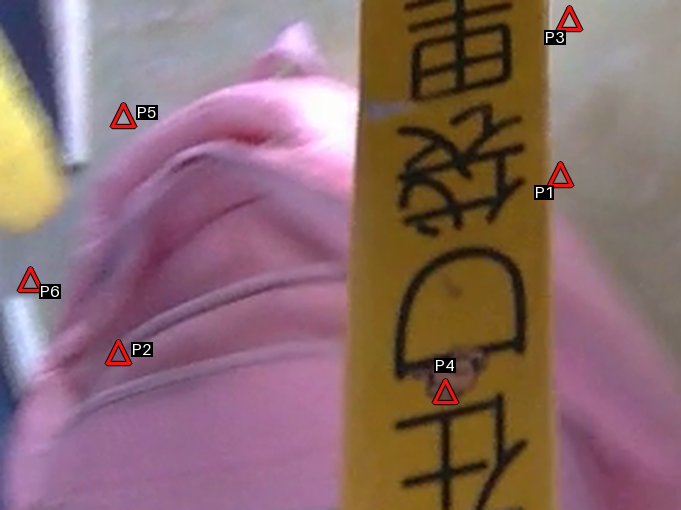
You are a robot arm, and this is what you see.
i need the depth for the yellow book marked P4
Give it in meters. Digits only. 0.05
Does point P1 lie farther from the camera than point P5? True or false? false
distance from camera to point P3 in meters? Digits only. 0.30
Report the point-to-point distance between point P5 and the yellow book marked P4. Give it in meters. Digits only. 0.47
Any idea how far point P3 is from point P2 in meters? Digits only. 0.21
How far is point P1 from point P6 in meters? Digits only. 0.36
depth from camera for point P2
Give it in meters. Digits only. 0.39
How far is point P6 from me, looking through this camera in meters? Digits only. 0.56
